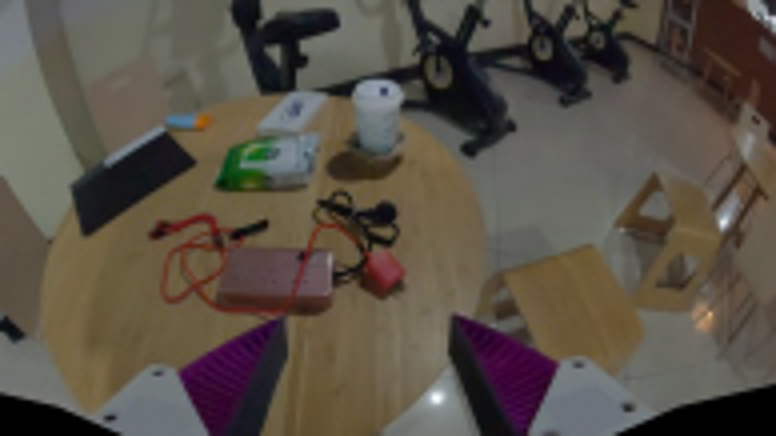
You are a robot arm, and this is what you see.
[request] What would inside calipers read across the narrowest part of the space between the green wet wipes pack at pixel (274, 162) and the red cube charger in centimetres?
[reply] 19
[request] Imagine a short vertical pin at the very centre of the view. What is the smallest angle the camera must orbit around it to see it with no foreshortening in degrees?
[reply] 46
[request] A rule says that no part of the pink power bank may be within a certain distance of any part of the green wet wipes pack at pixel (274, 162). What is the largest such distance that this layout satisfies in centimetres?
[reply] 18
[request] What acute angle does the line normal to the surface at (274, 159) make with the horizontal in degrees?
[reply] 86
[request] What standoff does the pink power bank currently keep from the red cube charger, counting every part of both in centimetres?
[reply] 4
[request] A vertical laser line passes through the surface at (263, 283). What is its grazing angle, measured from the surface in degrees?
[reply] 87
